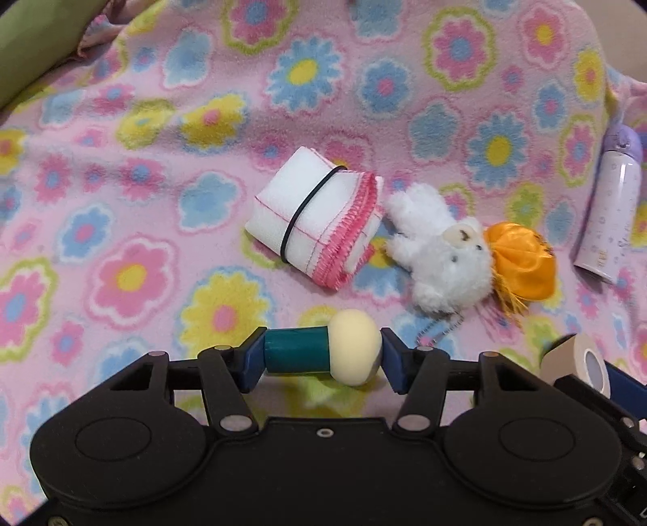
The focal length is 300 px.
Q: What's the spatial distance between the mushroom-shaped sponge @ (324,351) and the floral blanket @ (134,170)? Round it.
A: About 20 cm.
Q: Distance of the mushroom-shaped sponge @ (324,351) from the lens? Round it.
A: About 13 cm.
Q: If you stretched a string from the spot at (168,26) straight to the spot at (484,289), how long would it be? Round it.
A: About 35 cm.
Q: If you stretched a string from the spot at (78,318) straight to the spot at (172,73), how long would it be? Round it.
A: About 23 cm.
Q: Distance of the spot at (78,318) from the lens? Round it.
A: About 14 cm.
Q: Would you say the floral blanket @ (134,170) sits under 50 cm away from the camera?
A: Yes.
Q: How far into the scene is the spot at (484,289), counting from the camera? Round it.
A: About 18 cm.
